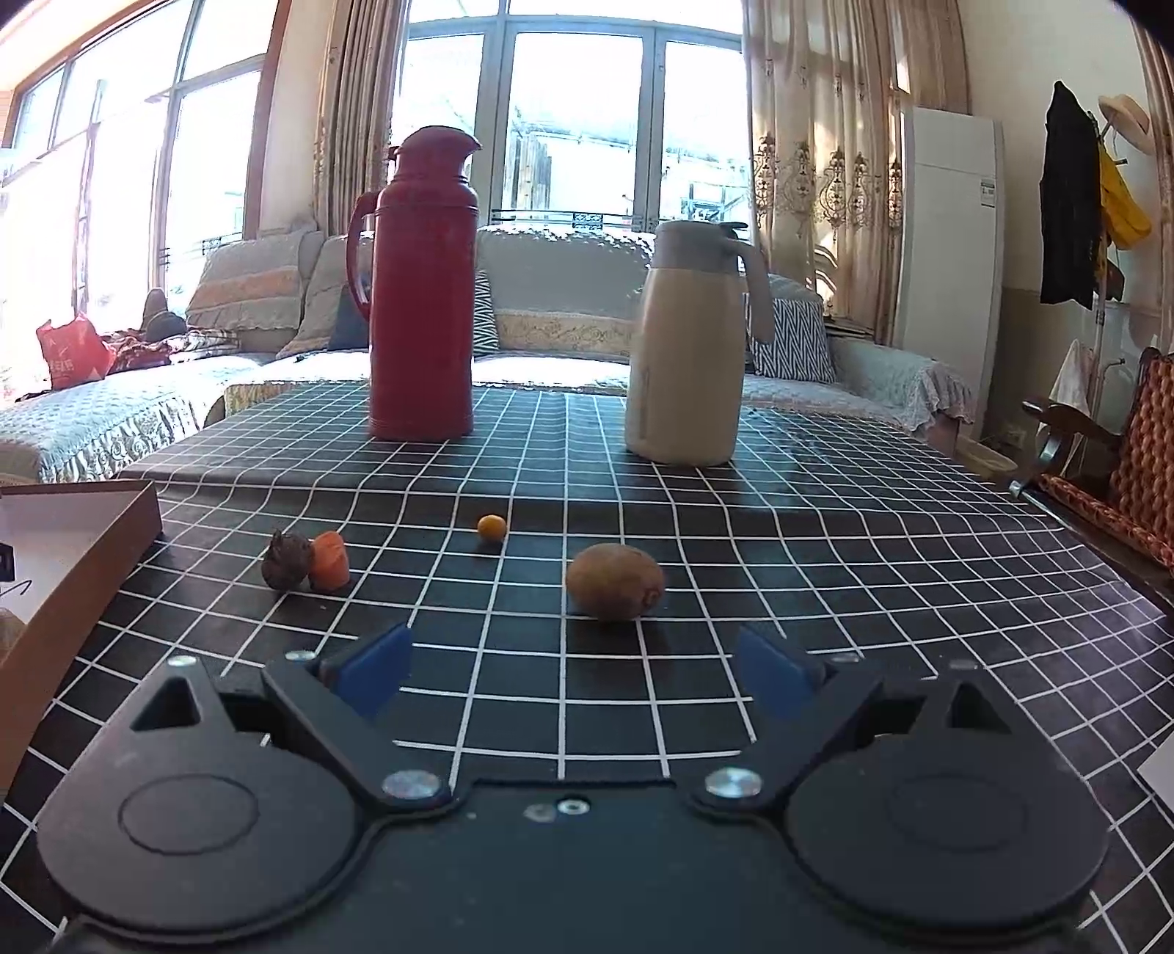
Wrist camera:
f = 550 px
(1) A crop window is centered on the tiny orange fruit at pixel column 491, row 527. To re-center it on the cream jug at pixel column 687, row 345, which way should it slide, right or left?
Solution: Right.
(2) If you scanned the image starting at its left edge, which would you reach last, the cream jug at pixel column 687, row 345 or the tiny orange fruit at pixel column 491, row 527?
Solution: The cream jug.
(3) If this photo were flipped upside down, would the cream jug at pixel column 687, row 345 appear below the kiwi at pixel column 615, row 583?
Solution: Yes.
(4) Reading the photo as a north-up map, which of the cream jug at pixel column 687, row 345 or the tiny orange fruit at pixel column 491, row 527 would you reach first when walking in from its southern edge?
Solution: The tiny orange fruit.
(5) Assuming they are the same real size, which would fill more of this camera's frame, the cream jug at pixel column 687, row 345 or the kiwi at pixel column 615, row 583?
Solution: The kiwi.
